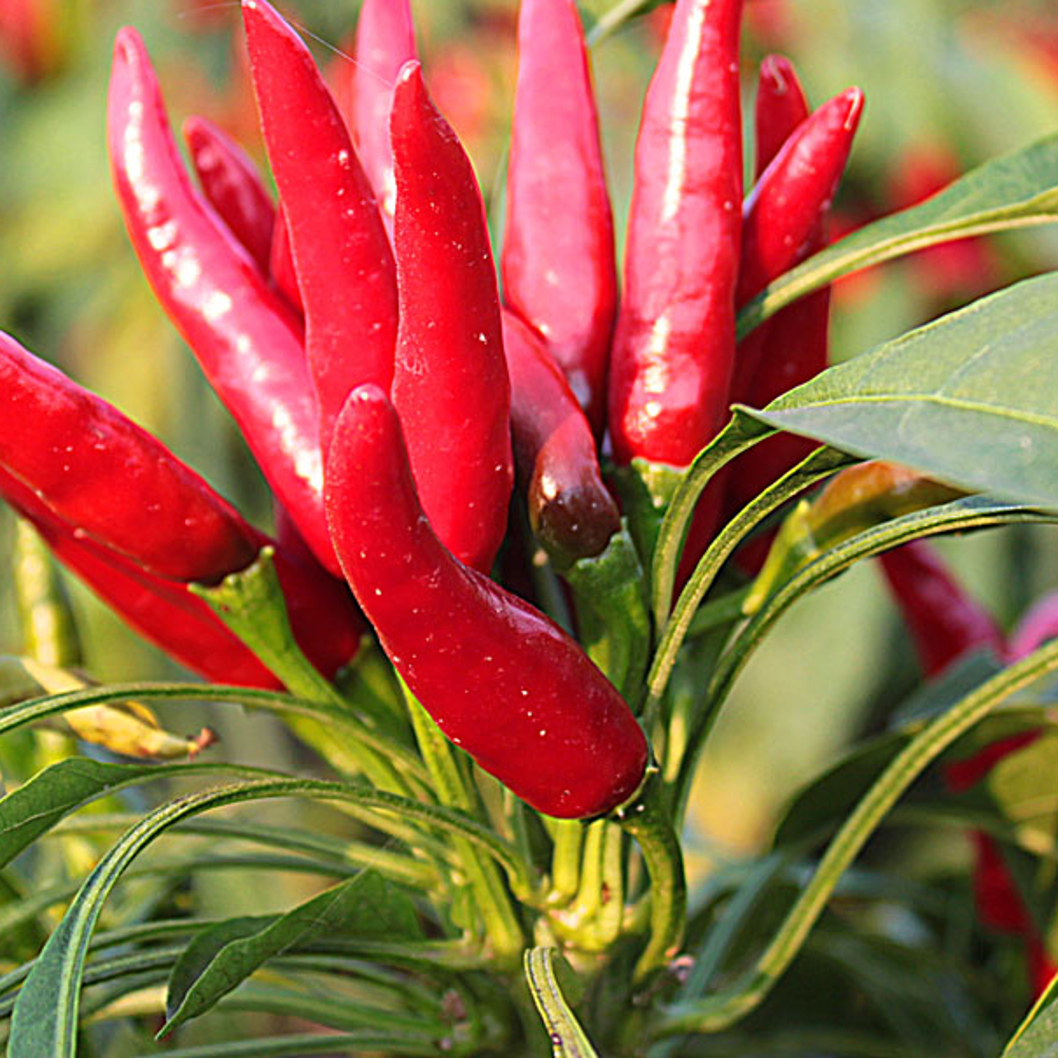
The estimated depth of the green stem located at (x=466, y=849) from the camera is 10 inches.
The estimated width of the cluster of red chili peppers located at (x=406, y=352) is 3 inches.
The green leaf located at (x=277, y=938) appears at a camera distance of 9 inches.
